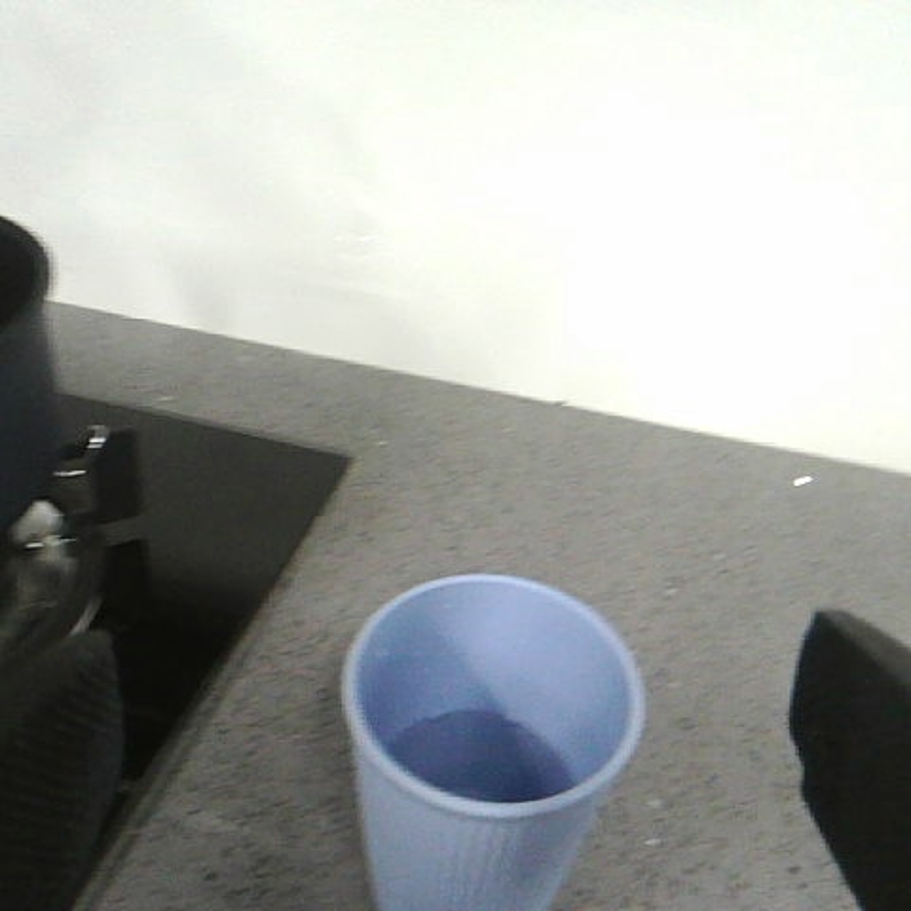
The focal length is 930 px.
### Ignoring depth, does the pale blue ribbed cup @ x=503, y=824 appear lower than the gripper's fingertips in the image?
yes

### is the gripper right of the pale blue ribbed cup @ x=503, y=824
no

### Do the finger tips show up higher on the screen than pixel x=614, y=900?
yes

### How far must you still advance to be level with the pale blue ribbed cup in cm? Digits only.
8.5

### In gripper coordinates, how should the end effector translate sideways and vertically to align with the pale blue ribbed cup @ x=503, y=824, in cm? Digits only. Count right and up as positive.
1.1, -10.2

